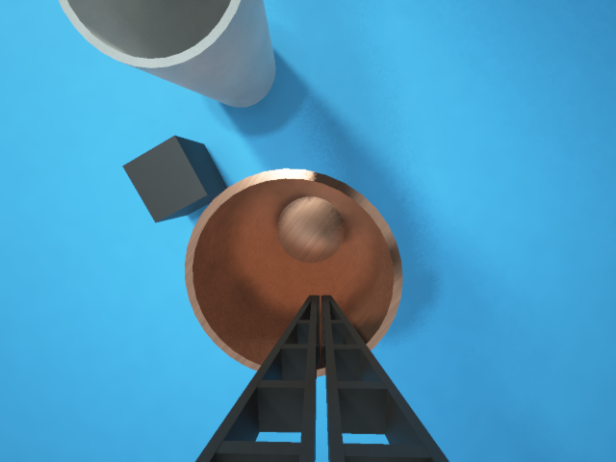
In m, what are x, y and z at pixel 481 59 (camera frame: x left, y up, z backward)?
(-0.109, 0.108, -0.173)

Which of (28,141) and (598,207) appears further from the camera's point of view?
(28,141)

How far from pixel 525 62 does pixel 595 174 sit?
0.284 ft

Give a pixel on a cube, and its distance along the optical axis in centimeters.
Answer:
(175, 178), 16.3 centimeters

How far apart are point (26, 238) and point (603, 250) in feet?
1.403

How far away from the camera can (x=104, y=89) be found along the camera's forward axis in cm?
19.4

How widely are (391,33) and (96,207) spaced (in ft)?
0.795

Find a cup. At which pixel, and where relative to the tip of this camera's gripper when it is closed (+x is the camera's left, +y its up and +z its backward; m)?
(290, 261), offset (0.018, 0.011, -0.068)

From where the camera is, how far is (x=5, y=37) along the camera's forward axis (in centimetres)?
19.3

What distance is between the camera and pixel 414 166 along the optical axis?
0.188 m

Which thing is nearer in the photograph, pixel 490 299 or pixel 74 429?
pixel 490 299

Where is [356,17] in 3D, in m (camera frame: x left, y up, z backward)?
(-0.031, 0.135, -0.174)

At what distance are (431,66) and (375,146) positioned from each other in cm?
5.9

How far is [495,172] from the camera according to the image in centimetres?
18.4

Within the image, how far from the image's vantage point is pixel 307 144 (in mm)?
190

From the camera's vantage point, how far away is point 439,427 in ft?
0.727

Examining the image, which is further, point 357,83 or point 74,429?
point 74,429

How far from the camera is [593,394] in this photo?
20.6 cm

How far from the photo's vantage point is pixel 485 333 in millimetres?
205
